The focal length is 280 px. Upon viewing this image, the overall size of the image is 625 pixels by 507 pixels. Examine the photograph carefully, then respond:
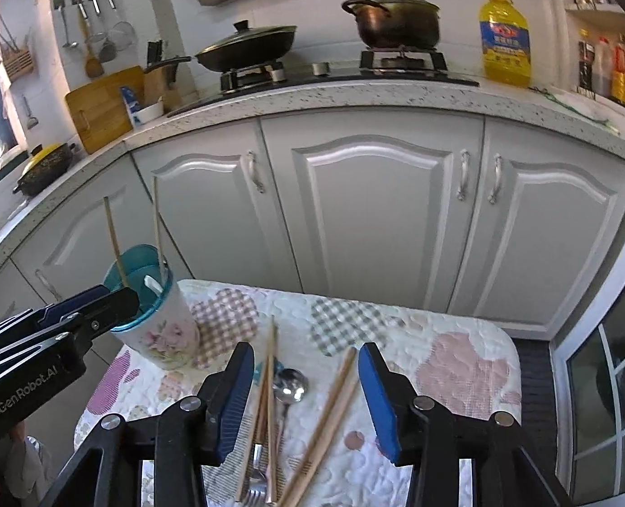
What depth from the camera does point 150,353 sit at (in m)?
0.297

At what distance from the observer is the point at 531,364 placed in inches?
26.76

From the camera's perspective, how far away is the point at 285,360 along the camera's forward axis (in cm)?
32.9

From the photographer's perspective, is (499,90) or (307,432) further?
(499,90)

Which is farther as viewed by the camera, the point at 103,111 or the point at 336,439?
the point at 103,111

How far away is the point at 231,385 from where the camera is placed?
8.5 cm

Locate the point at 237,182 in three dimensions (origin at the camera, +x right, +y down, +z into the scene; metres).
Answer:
(-0.182, -0.178, 0.654)

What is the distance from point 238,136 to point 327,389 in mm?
528

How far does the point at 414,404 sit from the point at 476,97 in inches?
19.16

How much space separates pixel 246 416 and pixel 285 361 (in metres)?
0.085

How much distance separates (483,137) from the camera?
413 millimetres

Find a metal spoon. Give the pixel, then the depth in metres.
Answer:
[290,386], 0.284 metres

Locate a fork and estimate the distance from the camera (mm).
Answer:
(254, 497), 196 mm

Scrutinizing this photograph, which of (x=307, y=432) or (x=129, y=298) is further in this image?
(x=307, y=432)

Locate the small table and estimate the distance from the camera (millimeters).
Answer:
(471, 366), 275 millimeters

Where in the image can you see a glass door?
(616, 388)

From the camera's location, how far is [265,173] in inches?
24.22

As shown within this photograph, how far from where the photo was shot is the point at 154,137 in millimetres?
588

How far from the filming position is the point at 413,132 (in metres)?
0.458

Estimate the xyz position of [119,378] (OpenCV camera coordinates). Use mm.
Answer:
(-301, 188, 326)

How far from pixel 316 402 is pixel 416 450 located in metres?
0.250
